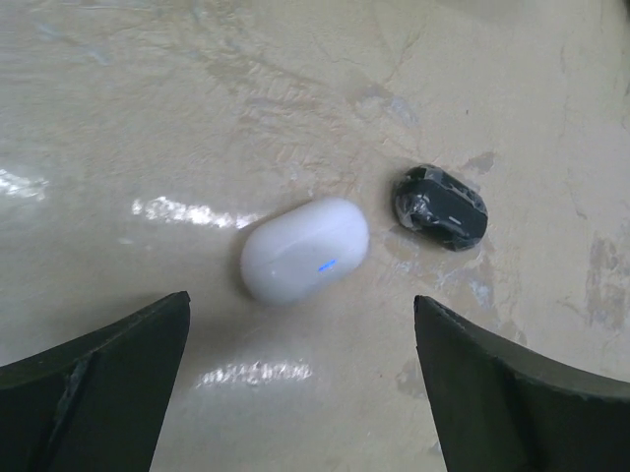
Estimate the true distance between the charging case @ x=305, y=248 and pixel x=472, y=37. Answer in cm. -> 20.2
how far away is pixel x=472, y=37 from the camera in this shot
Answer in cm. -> 26.1
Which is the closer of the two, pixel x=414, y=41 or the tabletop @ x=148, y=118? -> tabletop @ x=148, y=118
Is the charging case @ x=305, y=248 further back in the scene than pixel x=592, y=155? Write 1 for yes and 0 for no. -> 0
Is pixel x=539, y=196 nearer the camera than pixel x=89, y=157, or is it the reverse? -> pixel x=89, y=157
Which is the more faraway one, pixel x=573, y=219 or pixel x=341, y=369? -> pixel x=573, y=219
